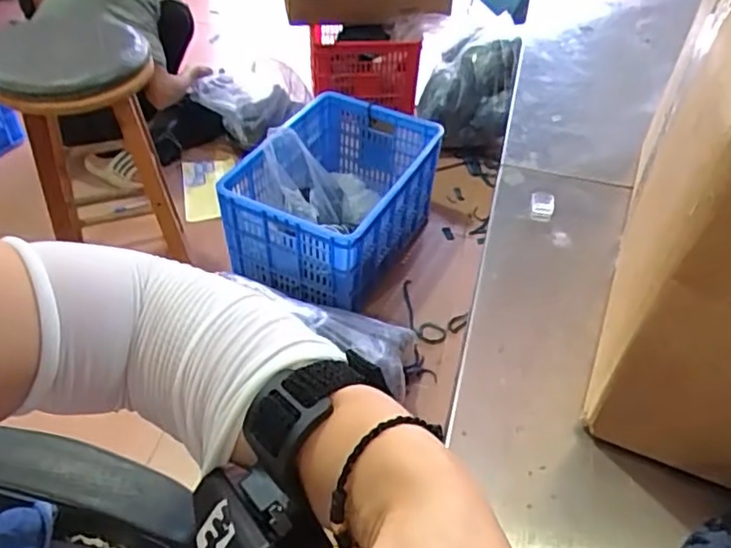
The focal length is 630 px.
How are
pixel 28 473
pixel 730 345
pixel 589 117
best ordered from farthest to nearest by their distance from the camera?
pixel 589 117
pixel 28 473
pixel 730 345

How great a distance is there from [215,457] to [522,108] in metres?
0.488

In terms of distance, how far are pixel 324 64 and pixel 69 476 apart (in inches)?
67.98

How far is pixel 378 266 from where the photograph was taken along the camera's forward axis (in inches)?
61.21

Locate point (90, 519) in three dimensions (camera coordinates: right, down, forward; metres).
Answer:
(-0.292, 0.262, 0.669)

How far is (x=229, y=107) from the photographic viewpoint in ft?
6.396

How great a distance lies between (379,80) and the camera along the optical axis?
7.014ft

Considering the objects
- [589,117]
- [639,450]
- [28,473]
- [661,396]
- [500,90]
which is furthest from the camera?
[500,90]

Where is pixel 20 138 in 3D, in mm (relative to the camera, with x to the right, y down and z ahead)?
(-1112, -438, 2029)

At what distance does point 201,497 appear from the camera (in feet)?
0.876

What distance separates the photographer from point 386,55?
6.650 feet

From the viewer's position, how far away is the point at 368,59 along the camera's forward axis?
2.059 m

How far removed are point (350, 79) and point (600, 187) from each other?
1722 millimetres

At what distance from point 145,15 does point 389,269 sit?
908 millimetres

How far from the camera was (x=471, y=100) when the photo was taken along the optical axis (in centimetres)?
193.4

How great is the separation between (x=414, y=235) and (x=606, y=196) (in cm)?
123.2

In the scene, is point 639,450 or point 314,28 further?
point 314,28

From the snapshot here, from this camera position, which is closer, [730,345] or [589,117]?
[730,345]

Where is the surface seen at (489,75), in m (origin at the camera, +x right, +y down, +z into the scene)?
(0.368, -0.592, 1.875)

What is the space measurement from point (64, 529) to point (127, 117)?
2.583 ft

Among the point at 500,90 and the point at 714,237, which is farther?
the point at 500,90

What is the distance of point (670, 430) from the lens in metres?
0.327

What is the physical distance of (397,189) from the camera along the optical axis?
4.790 ft
